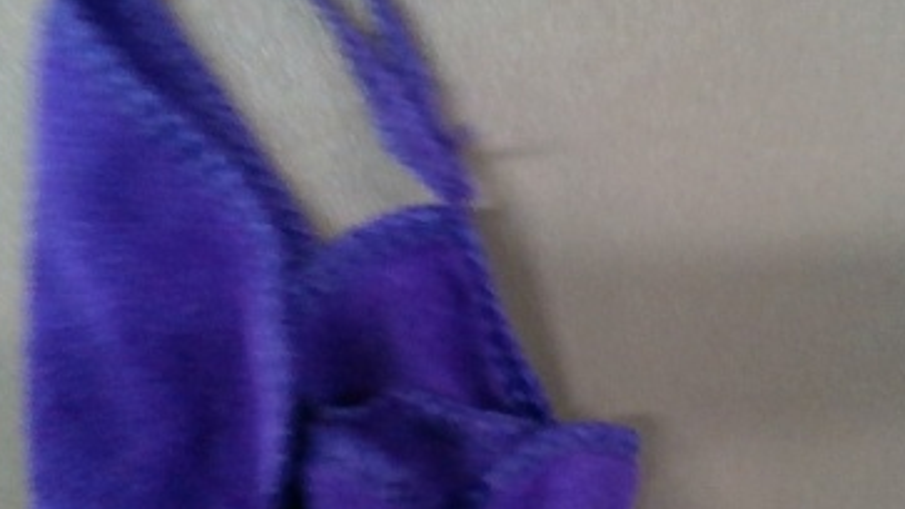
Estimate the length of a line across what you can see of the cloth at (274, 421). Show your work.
True size ~ 8.2 cm
Edge pixels: (28, 421), (559, 421)
Size in the image = 559 - 28 = 531 px
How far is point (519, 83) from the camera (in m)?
0.150
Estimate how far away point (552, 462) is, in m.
0.132
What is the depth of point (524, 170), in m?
0.152
